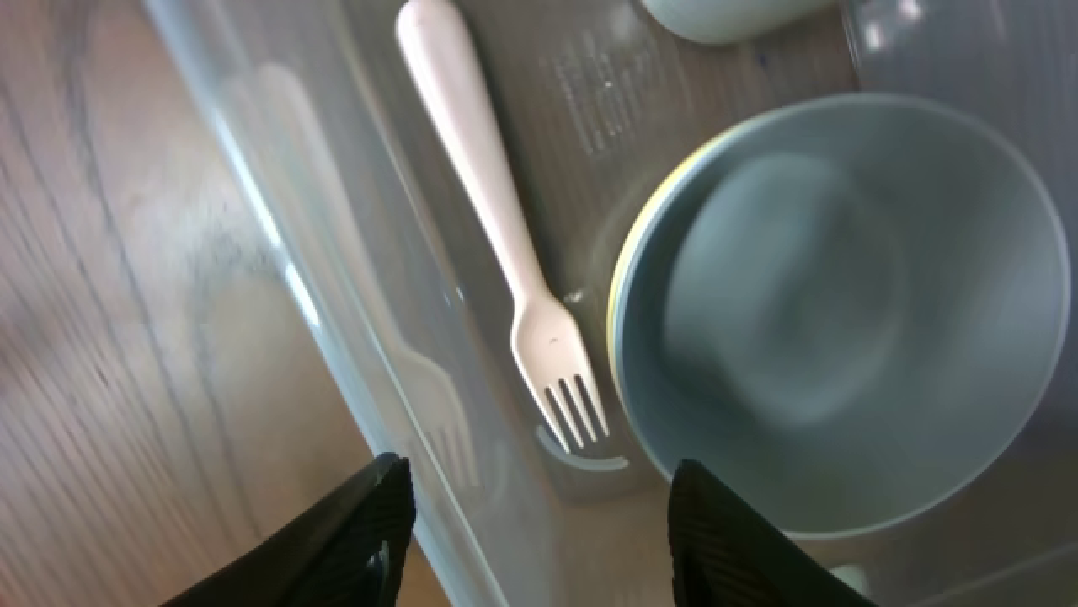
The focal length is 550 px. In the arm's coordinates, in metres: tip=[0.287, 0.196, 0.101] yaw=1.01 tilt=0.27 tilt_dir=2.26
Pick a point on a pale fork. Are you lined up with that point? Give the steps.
Pale fork: at (432, 32)
Going straight down, the gripper lands at: (509, 343)
Offset right in the picture: about -0.026 m
Offset up in the picture: about 0.107 m
Picture right, in the arm's axes = (cos(yaw), sin(yaw)) = (cos(1.01), sin(1.01)) = (0.532, 0.847)
Picture up, in the arm's axes = (-sin(yaw), cos(yaw)) = (-0.847, 0.532)
Move = offset right * picture right + offset up * picture up = -0.026 * (0.532, 0.847) + 0.107 * (-0.847, 0.532) = (-0.104, 0.035) m
New position = tip + move = (0.287, 0.196) + (-0.104, 0.035) = (0.183, 0.231) m
Distance to move = sqrt((-0.104)^2 + 0.035^2) = 0.110 m
Lined up (within 0.02 m)? 0.110 >= 0.02, so no
